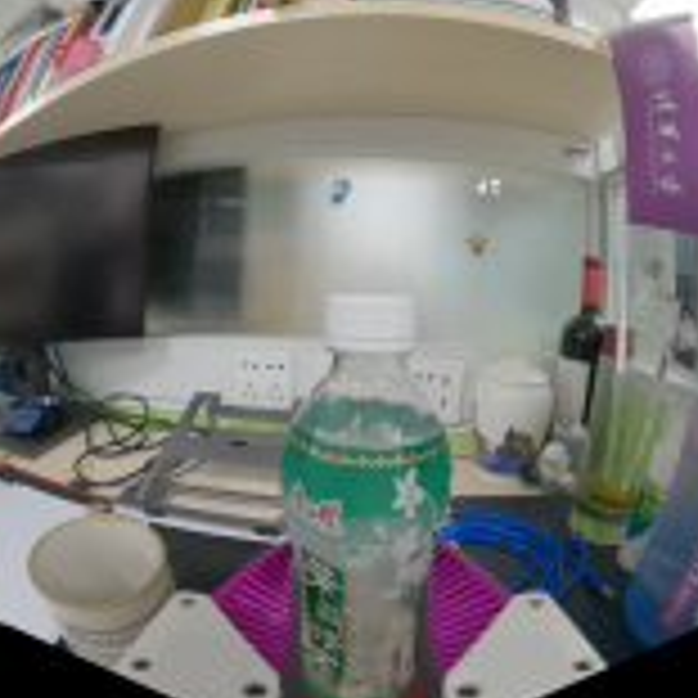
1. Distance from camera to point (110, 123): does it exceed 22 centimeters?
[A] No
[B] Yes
B
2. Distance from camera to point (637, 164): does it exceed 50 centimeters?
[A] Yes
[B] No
B
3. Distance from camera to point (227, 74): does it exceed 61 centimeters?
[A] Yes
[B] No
B
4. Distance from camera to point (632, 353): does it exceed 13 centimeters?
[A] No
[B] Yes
B
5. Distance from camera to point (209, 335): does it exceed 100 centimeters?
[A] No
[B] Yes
A
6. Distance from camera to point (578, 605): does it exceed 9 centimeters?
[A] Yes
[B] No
A
